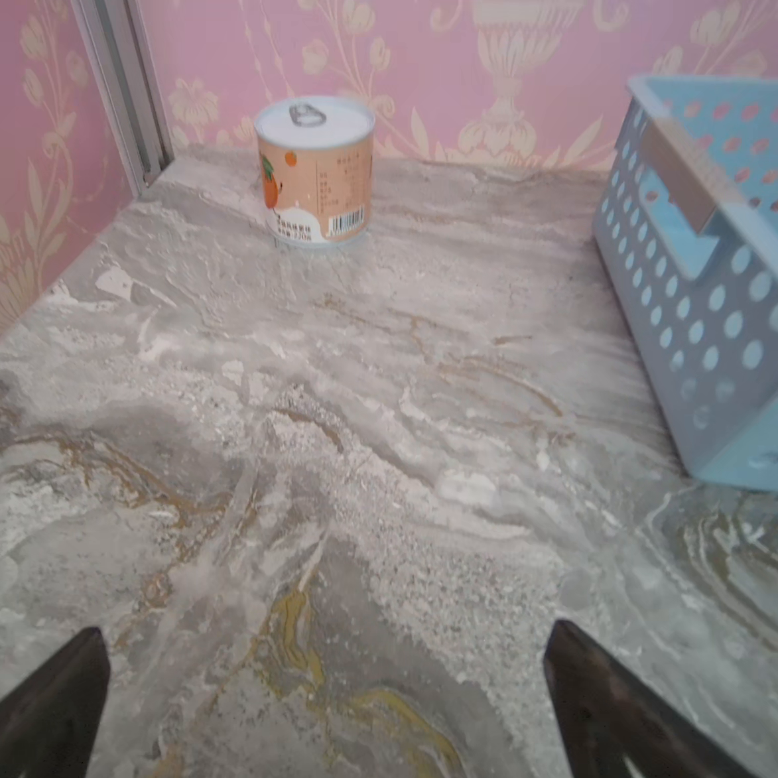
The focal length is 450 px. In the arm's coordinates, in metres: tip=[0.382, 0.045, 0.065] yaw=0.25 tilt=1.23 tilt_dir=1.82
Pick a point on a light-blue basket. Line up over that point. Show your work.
Light-blue basket: pixel (769, 180)
Spot straight below the gripper: (328, 704)
Offset right in the image ≈ 0.264 m
Offset up in the image ≈ 0.243 m
Image right, in the arm's axes = (cos(yaw), sin(yaw)) = (cos(0.25), sin(0.25)) = (0.969, 0.247)
Image up, in the arm's axes = (-sin(yaw), cos(yaw)) = (-0.247, 0.969)
Move = offset right × image right + offset up × image up = 0.264 × (0.969, 0.247) + 0.243 × (-0.247, 0.969) = (0.196, 0.301) m
New position = tip + move = (0.382, 0.045) + (0.196, 0.301) = (0.578, 0.346) m
Distance to move = √(0.196² + 0.301²) = 0.359 m
Lined up before the move (within 0.02 m)? 0.359 ≥ 0.02, so no
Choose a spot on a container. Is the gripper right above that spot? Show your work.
Container: pixel (314, 130)
Spot straight below the gripper: (328, 704)
Offset right in the image ≈ -0.010 m
Offset up in the image ≈ 0.268 m
Image right, in the arm's axes = (cos(yaw), sin(yaw)) = (cos(0.25), sin(0.25)) = (0.969, 0.247)
Image up, in the arm's axes = (-sin(yaw), cos(yaw)) = (-0.247, 0.969)
Move = offset right × image right + offset up × image up = -0.010 × (0.969, 0.247) + 0.268 × (-0.247, 0.969) = (-0.076, 0.257) m
New position = tip + move = (0.382, 0.045) + (-0.076, 0.257) = (0.306, 0.302) m
Distance to move = √((-0.076)² + 0.257²) = 0.268 m
Lined up (within 0.02 m)? 0.268 ≥ 0.02, so no
